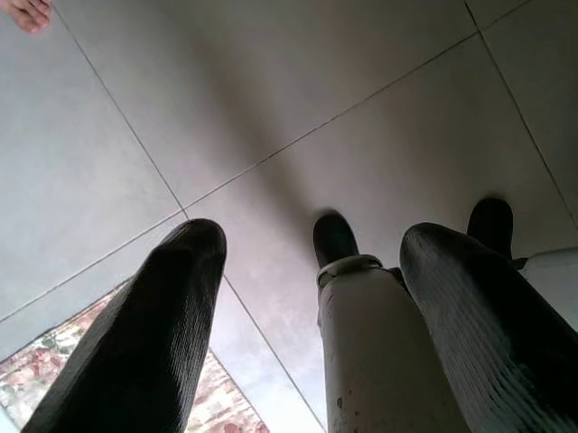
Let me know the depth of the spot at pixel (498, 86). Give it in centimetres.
Depth: 59.6 cm.
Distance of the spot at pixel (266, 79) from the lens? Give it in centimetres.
Looks like 59.1 cm.
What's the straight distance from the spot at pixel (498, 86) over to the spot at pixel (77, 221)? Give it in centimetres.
It comes to 75.5 cm.
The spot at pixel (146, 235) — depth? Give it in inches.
25.8 in or so.
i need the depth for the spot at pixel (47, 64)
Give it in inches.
Its depth is about 23.5 in.
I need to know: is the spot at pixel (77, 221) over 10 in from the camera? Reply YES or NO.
YES.
